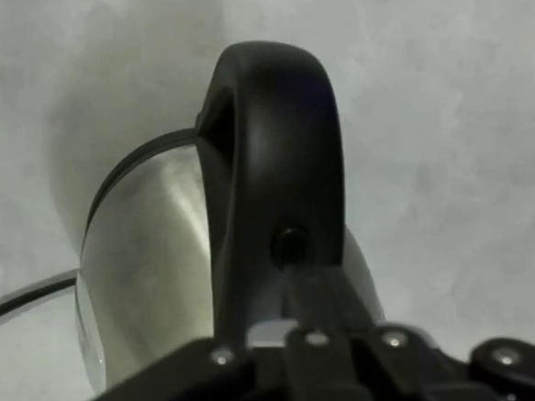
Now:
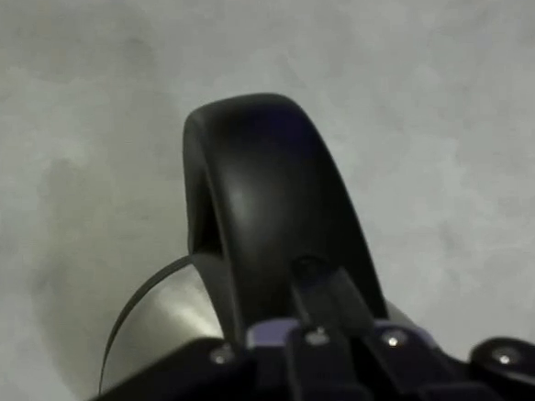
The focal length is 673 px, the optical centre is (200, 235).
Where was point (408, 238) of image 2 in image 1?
[389, 168]
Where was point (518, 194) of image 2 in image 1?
[497, 158]
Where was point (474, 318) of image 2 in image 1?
[418, 250]
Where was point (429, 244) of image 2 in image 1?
[404, 178]
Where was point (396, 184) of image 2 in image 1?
[396, 118]
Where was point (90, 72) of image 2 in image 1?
out of view
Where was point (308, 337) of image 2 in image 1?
on the gripper
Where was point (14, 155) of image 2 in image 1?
out of view
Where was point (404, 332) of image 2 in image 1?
on the gripper
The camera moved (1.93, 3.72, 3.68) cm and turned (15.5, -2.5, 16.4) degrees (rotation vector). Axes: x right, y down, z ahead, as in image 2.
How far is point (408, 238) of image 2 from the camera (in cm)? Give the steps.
Match in image 1: (389, 168)
Lens distortion: small
Without the rotation = (389, 168) rotated by (-15.5, 2.5, -16.4) degrees = (420, 293)
Shift in y = 293 − 238 = 55 px
Pixels from centre = 293 − 235 = 58 px
Depth = (focal length × move down − pixels from centre × move ahead) / shift = (673 × 3.72 − 58 × 3.68) / 55 = (2503.56 − 213.44) / 55 = 2290.12 / 55 = 41.6 cm
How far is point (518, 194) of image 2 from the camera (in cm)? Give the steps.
Match in image 1: (497, 158)
Lens distortion: small
Without the rotation = (497, 158) rotated by (-15.5, 2.5, -16.4) degrees = (521, 253)
Shift in y = 253 − 194 = 59 px
Pixels from centre = 253 − 235 = 18 px
Depth = (focal length × move down − pixels from centre × move ahead) / shift = (673 × 3.72 − 18 × 3.68) / 59 = (2503.56 − 66.24) / 59 = 2437.32 / 59 = 41.3 cm
